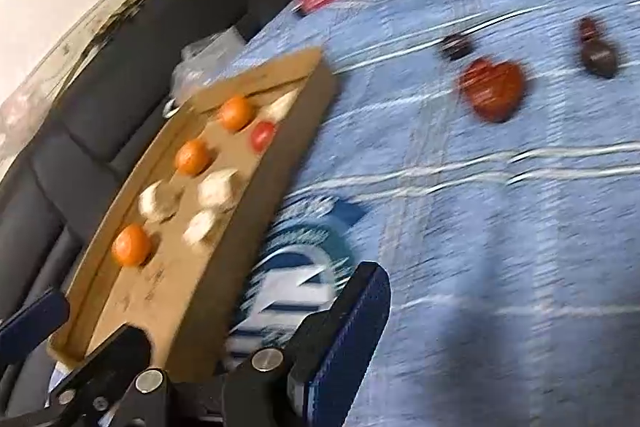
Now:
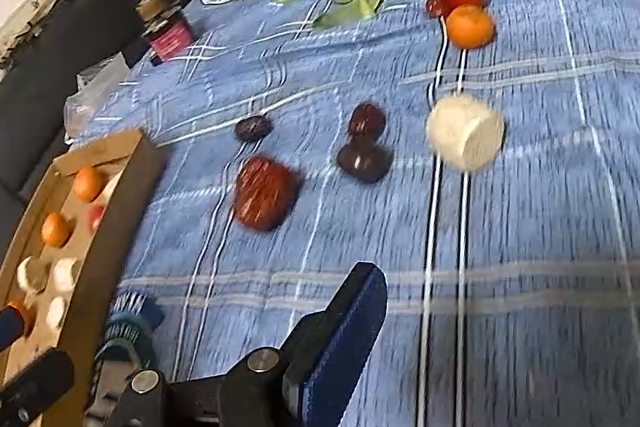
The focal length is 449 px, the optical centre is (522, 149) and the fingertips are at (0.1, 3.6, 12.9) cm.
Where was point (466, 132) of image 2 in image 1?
out of view
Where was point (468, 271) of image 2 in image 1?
out of view
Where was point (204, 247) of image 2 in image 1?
[420, 144]
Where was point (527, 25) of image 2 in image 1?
out of view
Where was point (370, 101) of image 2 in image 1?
[591, 16]
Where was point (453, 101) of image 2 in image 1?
out of view
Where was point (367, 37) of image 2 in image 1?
out of view
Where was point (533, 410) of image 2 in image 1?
out of view
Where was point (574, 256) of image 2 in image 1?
out of view
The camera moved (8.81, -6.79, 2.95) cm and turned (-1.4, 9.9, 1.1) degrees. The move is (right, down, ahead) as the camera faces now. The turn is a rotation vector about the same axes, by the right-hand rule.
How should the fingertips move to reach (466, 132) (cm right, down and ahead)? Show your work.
Same point in image 1: out of view, so can't triangulate
Depth by eye: about 21.2 cm
Right of the camera = (x - centre x) * depth / focal length = (466 - 522) * 21.2 / 449 = -2.6 cm
Down from the camera = (y - centre y) * depth / focal length = (132 - 149) * 21.2 / 449 = -0.8 cm
Offset = (right, down, depth) - fingertips = (-2.6, -0.8, 21.2) - (0.1, 3.6, 12.9) = (-2.7, -4.4, 8.3) cm
Between the fingers? no
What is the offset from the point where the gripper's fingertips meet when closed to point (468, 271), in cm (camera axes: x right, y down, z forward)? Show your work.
Same point in image 1: out of view, so can't triangulate
Depth by eye: about 19.1 cm
Right of the camera: about -2.4 cm
Down from the camera: about 5.3 cm
Offset = (right, down, depth) - fingertips = (-2.4, 5.3, 19.1) - (0.1, 3.6, 12.9) = (-2.5, 1.7, 6.2) cm
Between the fingers? no
